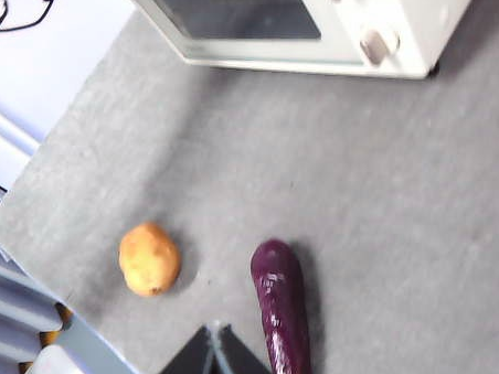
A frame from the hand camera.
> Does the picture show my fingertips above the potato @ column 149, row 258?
No.
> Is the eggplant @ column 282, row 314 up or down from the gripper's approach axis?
The gripper should go down.
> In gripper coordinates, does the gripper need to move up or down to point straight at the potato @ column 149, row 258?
You'd move down.
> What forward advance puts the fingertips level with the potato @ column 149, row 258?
36.5cm along the approach axis.
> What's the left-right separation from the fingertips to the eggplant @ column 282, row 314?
5.5cm right, roughly.
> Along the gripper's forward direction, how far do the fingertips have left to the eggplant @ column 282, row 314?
25.6cm in the pointing direction.
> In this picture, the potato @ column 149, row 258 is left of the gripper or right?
Left.
